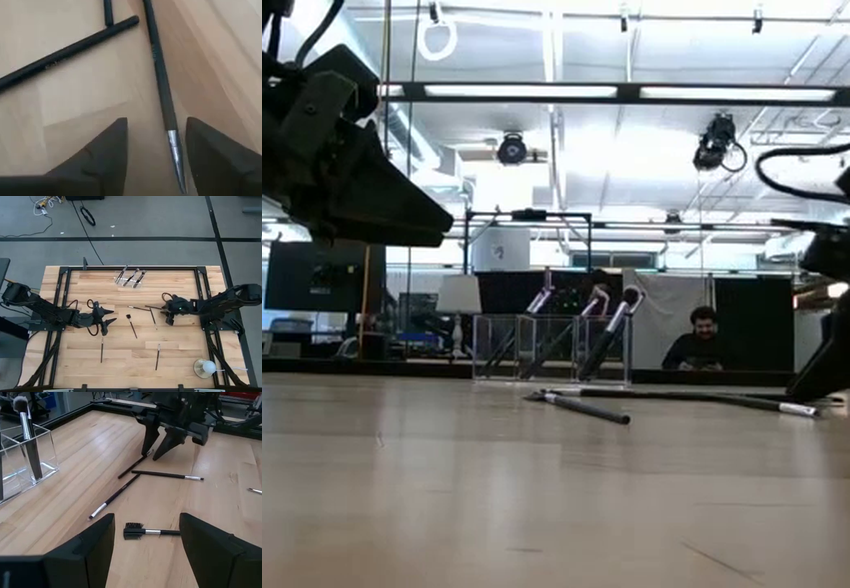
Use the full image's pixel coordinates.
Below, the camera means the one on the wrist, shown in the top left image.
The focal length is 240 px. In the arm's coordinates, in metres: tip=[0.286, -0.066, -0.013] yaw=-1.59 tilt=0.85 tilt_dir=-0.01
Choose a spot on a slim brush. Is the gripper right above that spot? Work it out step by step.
Slim brush: at (160, 79)
Spot straight below the gripper: (158, 132)
Error right in the image ≈ 0.002 m
Error up in the image ≈ 0.028 m
Image right, in the arm's axes = (cos(yaw), sin(yaw)) = (cos(-1.59), sin(-1.59)) = (-0.019, -1.000)
Image up, in the arm's axes = (-sin(yaw), cos(yaw)) = (1.000, -0.019)
Move = error right × image right + error up × image up = 0.002 × (-0.019, -1.000) + 0.028 × (1.000, -0.019) = (0.028, -0.003) m
New position = tip + move = (0.286, -0.066) + (0.028, -0.003) = (0.314, -0.069) m
Distance to move = √(0.028² + (-0.003)²) = 0.028 m
Lined up (within 0.02 m)? 0.028 ≥ 0.02, so no
